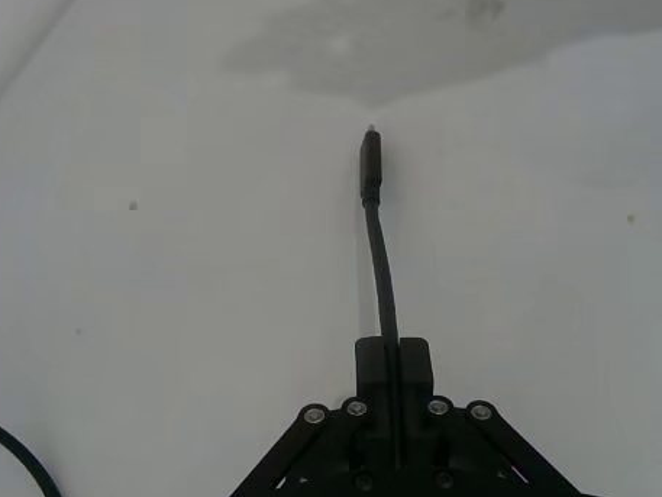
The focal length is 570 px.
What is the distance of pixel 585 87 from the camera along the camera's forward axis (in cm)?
21.7

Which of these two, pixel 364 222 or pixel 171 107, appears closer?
pixel 364 222

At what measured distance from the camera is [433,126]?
0.744 ft

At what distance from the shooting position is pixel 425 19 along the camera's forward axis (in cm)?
26.4

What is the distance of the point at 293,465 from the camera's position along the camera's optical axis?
0.133 metres

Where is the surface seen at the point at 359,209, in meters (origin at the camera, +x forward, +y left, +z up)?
(0.215, -0.011, 0.014)

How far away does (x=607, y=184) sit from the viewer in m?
0.192

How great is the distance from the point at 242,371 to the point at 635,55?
0.192 meters

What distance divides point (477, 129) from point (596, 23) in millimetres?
73

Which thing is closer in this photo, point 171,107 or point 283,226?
point 283,226

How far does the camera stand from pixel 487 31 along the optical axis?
0.818 feet

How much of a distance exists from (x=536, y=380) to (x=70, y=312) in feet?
0.580

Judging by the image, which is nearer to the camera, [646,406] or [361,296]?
[646,406]

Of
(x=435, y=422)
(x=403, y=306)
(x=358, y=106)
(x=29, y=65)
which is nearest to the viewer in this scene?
(x=435, y=422)

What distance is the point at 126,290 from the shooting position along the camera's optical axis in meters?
0.226

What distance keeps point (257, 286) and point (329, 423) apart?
0.252 ft

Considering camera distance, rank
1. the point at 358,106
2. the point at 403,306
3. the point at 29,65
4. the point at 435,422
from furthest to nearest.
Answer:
the point at 29,65 > the point at 358,106 > the point at 403,306 > the point at 435,422

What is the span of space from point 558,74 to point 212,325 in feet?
0.543

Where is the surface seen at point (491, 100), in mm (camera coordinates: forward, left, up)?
(226, -64, 59)

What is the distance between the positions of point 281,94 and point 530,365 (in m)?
0.163

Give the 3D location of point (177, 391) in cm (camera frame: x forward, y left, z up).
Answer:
(19.4, 5.2, -4.9)

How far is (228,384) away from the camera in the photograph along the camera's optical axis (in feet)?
0.623

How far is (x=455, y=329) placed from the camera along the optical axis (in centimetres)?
17.8
